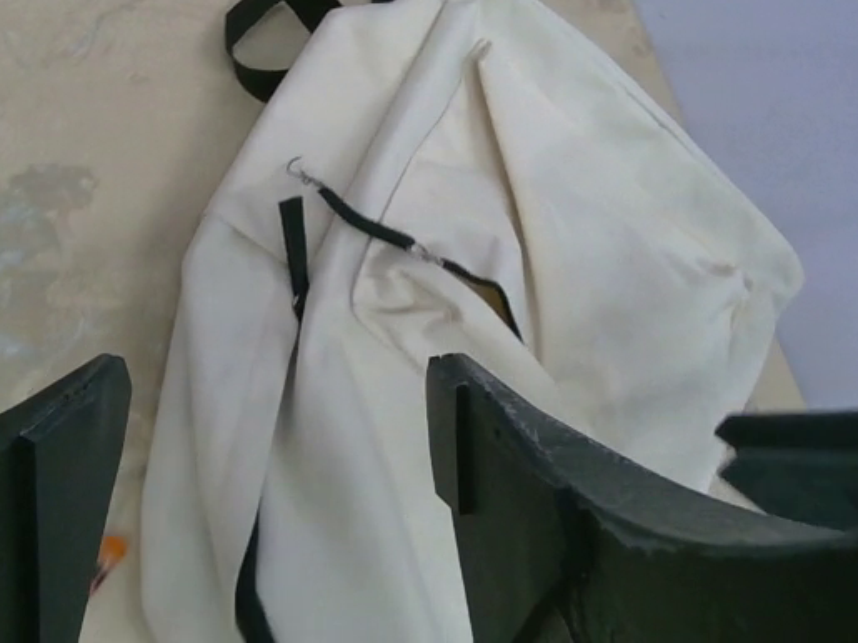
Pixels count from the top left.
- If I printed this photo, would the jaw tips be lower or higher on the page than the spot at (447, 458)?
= higher
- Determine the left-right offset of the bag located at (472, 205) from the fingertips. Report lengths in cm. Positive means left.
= -8.2
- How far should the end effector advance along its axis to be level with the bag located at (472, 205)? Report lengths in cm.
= 17.6
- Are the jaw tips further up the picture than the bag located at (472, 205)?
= no
